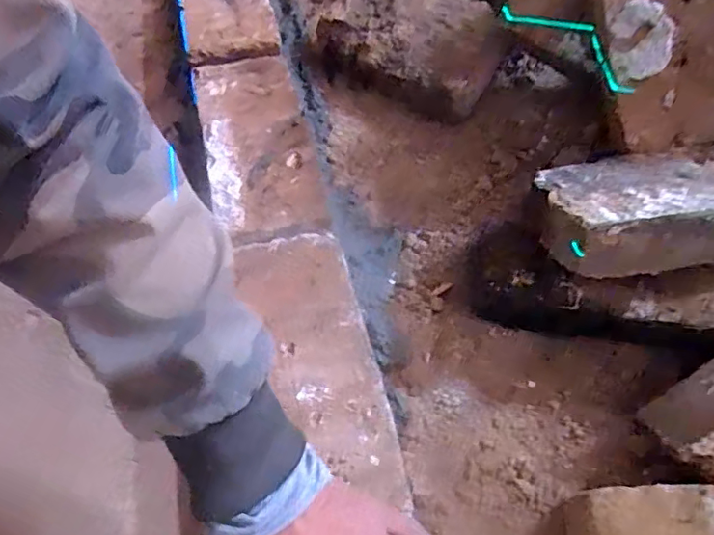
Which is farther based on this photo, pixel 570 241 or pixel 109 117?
pixel 570 241

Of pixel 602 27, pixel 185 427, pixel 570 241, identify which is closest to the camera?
pixel 185 427

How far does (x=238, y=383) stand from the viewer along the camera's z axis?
274 mm

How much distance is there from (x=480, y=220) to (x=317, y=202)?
21.7 centimetres

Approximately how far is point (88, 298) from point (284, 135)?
13.09 inches

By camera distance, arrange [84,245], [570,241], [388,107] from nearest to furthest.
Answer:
[84,245] < [570,241] < [388,107]

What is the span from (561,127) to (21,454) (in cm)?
65.8

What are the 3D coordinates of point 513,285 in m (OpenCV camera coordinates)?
(0.150, 0.019, 0.564)

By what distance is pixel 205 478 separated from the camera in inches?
11.52

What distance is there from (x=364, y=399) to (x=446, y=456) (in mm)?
130

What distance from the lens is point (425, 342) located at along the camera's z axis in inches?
22.23

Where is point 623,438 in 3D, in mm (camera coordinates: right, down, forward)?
(243, 158, 540)

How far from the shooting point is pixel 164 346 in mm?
259

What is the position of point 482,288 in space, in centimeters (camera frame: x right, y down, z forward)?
(12.4, 2.2, 57.8)

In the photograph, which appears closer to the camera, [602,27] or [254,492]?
[254,492]

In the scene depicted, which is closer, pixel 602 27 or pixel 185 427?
pixel 185 427

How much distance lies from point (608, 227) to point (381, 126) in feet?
1.044

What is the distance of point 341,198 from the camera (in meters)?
0.653

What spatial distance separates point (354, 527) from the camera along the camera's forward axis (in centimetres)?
32.4

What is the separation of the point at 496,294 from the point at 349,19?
38.1cm

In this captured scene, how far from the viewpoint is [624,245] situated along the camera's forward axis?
0.471 m

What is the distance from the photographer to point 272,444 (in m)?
0.299

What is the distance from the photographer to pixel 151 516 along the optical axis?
43.7cm
